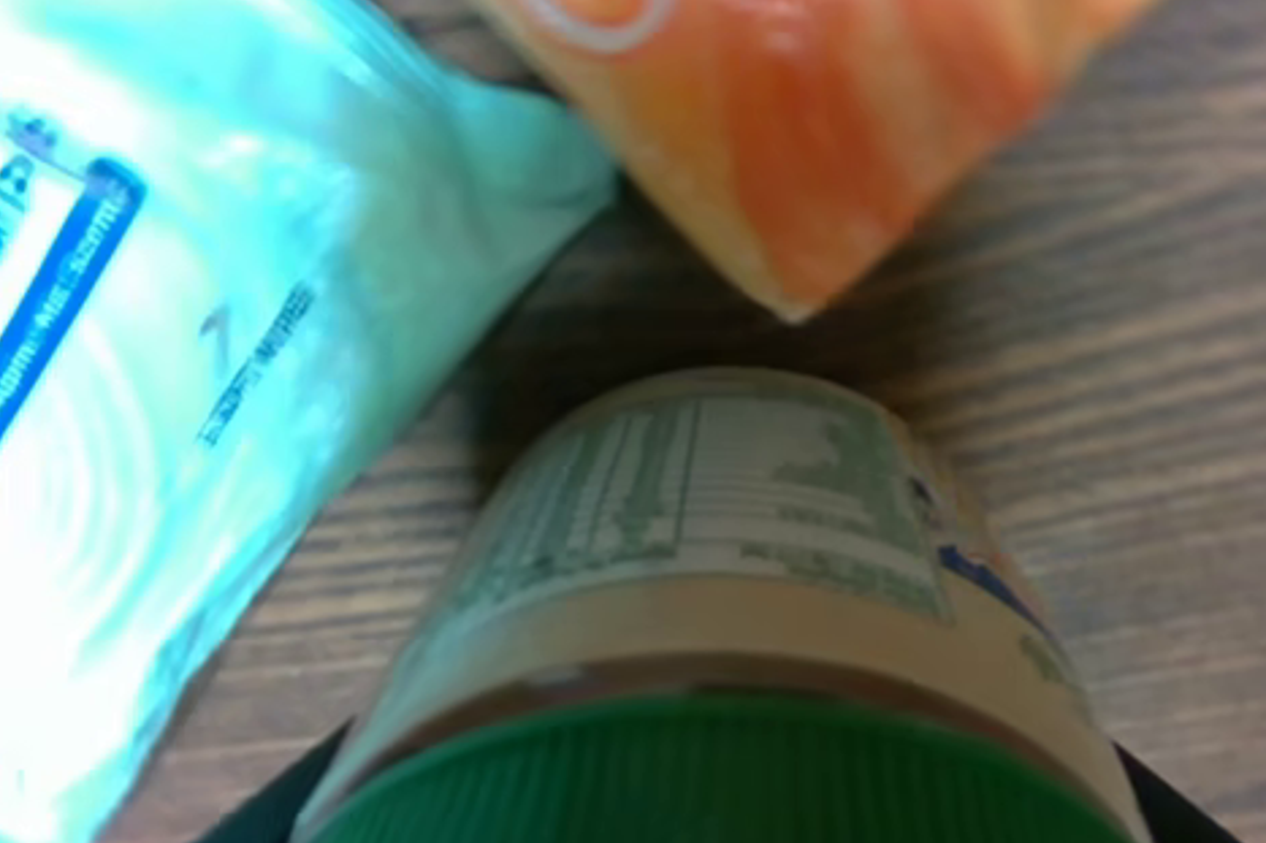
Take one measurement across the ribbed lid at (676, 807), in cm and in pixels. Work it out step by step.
True size: about 4.9 cm
Endpoints: (345, 807), (1091, 807)
Apparent size = 1091 - 345 = 746 px
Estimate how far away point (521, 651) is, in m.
0.062
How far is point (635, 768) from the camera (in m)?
0.052
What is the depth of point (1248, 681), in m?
0.124
